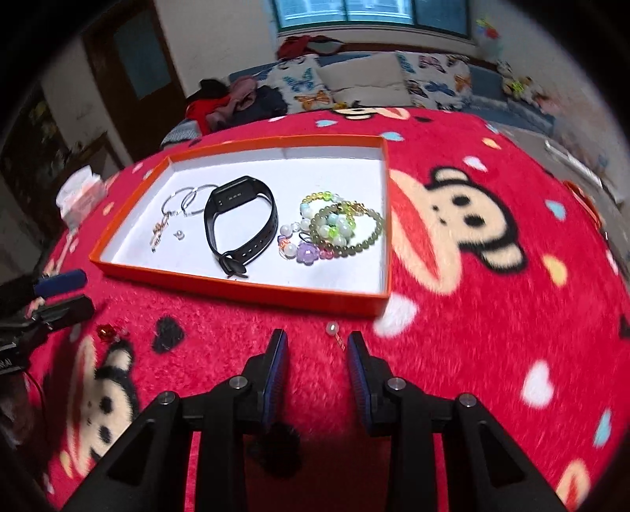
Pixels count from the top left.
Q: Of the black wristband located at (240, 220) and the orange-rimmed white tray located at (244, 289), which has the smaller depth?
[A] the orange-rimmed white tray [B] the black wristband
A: [A] the orange-rimmed white tray
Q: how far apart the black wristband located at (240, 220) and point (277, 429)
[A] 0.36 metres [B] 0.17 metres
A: [B] 0.17 metres
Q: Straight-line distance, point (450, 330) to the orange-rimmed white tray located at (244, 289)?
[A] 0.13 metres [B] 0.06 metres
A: [A] 0.13 metres
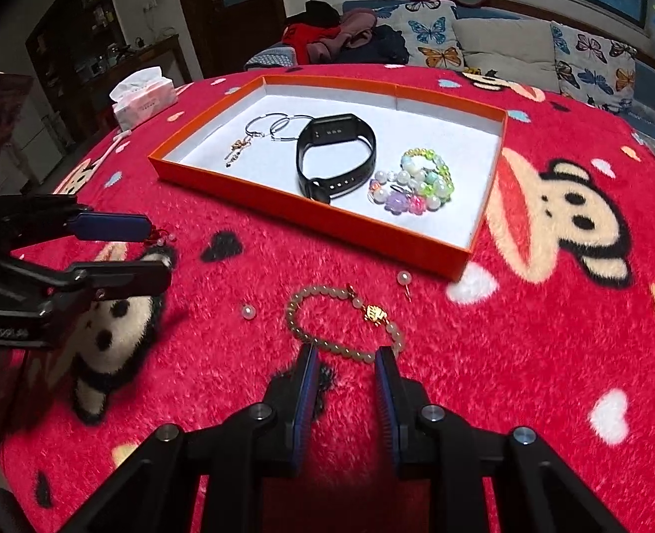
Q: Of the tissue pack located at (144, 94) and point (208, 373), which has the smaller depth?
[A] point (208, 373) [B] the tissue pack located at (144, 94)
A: [A] point (208, 373)
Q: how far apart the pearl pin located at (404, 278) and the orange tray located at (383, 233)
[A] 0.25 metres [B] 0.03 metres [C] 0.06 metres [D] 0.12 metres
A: [B] 0.03 metres
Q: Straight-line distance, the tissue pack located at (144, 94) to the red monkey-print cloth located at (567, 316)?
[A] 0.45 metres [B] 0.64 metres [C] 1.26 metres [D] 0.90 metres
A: [B] 0.64 metres
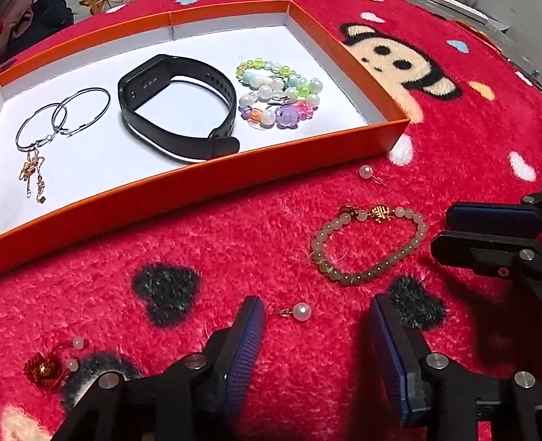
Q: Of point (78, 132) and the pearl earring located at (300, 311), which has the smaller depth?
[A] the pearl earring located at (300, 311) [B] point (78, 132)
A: [A] the pearl earring located at (300, 311)
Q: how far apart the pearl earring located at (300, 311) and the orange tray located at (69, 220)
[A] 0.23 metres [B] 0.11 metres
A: [B] 0.11 metres
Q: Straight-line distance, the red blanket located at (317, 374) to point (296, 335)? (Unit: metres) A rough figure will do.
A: 0.02 metres
